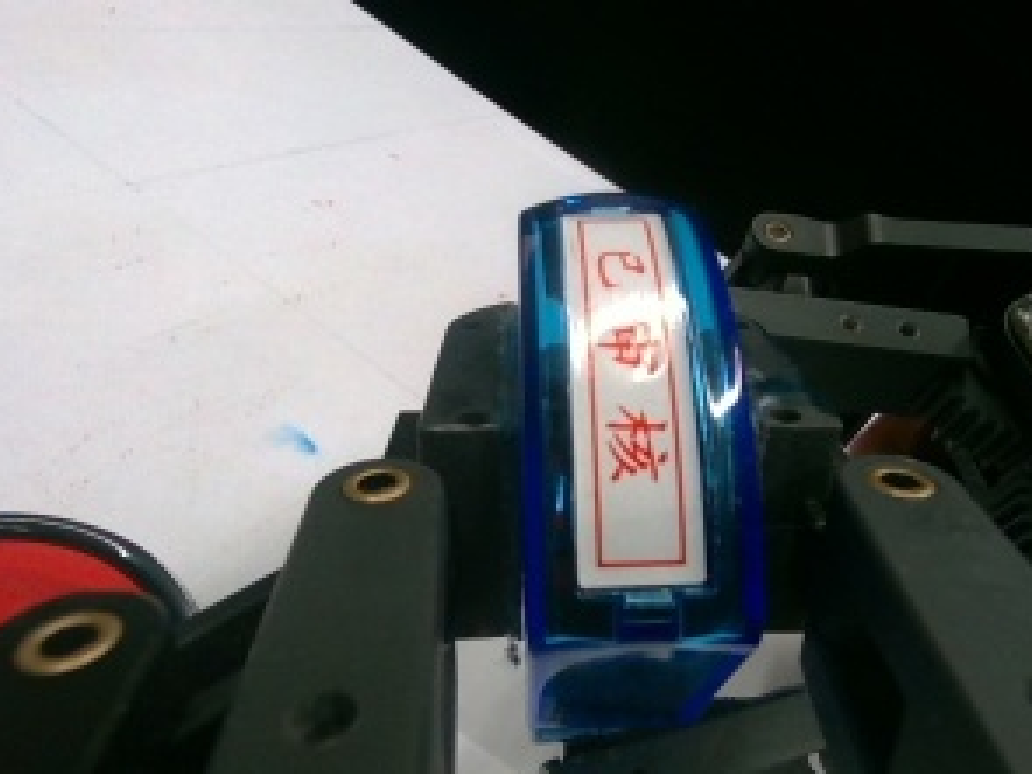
Ignore everything else; how wide is the white label? Answer: approximately 1.2 centimeters
